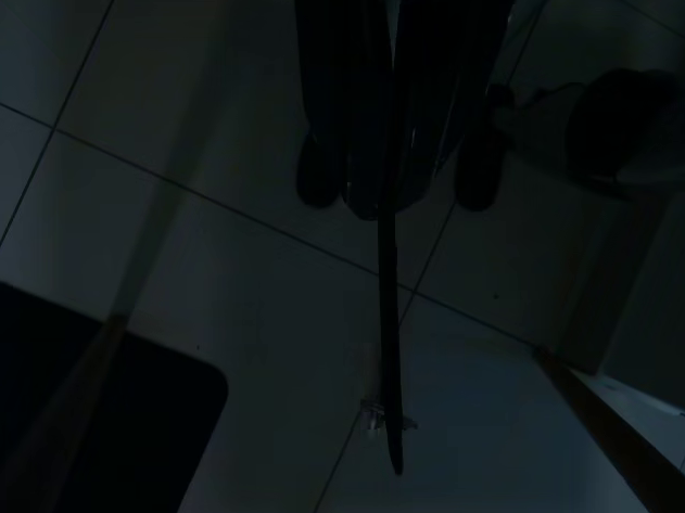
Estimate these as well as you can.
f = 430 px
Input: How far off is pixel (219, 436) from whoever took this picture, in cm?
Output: 69.5
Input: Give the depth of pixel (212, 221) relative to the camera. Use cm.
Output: 67.4
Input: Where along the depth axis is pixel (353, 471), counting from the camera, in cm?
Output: 71.9
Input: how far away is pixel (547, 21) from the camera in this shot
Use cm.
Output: 71.7
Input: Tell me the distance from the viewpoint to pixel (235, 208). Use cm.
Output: 67.7
